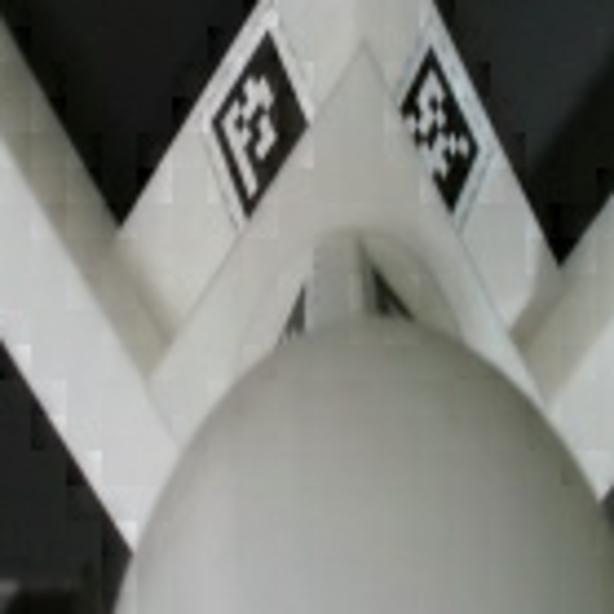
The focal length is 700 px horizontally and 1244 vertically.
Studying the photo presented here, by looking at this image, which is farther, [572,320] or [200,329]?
[572,320]

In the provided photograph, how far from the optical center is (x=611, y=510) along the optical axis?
0.685 ft

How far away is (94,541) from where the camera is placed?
211 millimetres

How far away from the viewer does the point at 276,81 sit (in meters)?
0.172

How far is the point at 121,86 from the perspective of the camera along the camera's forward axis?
0.187m

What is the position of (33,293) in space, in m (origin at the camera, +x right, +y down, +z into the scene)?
(-0.064, -0.002, 0.164)

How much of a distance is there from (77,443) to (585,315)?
127 mm

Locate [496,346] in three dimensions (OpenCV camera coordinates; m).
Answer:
(0.036, 0.004, 0.133)

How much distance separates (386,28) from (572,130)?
57mm

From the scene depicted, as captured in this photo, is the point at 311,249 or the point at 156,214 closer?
the point at 311,249

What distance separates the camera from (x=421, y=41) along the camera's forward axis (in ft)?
0.568

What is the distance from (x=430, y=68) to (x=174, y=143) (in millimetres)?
67

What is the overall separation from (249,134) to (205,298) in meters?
0.048

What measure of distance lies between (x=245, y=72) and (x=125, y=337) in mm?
47

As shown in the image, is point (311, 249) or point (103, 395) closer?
point (311, 249)

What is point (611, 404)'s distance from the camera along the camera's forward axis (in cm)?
16.9

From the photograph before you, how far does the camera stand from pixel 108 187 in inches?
7.54

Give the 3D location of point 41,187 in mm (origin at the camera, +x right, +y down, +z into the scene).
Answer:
(-63, -16, 166)

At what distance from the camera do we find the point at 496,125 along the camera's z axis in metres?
0.188

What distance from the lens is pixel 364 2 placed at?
6.65 inches

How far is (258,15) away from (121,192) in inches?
1.89
